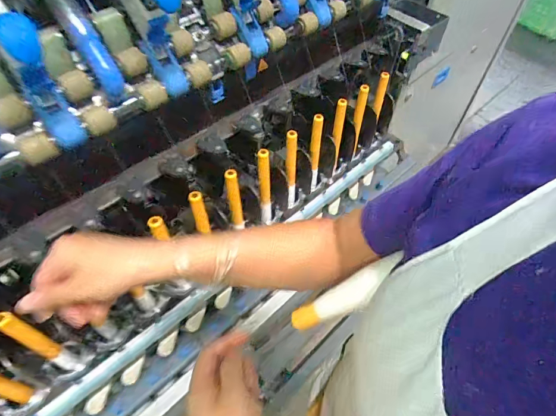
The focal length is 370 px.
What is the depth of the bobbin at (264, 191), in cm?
70.0
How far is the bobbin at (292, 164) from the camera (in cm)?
73.1
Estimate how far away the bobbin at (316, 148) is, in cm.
76.9
